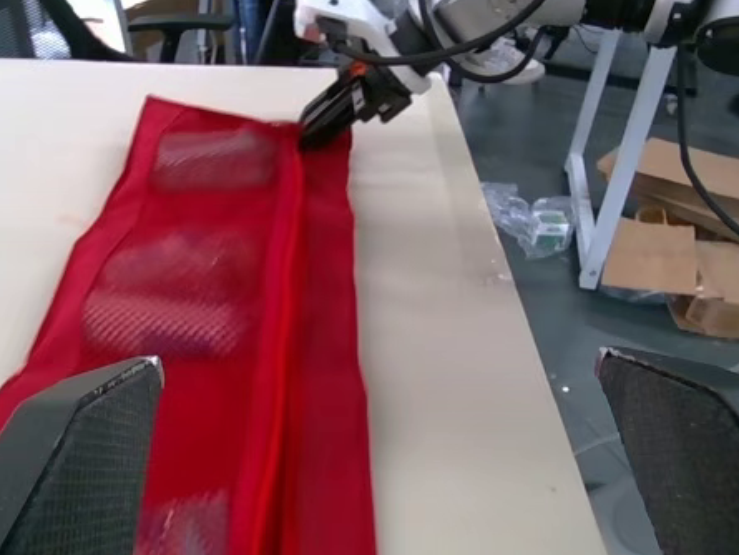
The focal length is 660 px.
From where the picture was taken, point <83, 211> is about 44 cm away.
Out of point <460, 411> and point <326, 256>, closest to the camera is point <460, 411>.
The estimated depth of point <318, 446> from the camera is 29 cm.
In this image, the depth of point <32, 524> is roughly 6 cm.
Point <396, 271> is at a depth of 42 cm.
